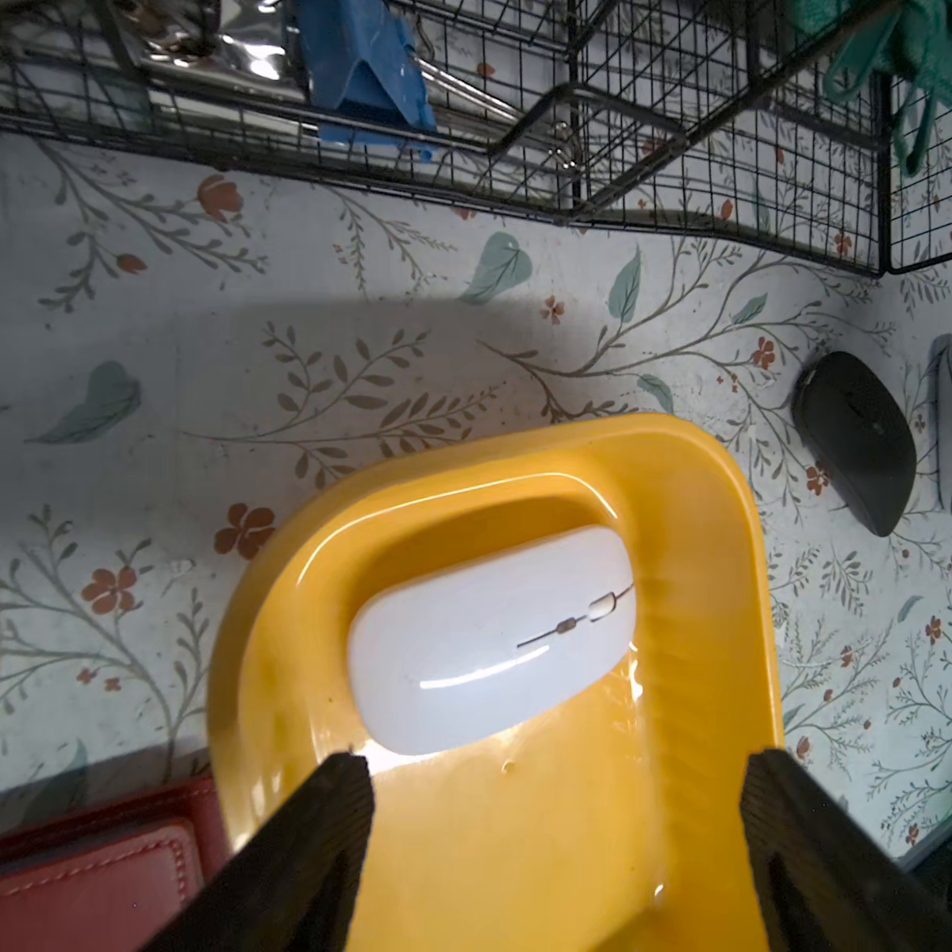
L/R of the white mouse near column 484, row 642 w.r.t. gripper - Left
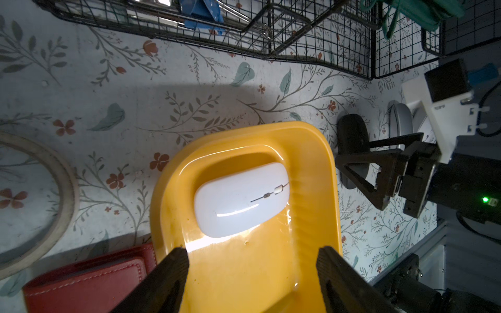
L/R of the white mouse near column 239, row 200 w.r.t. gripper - Left
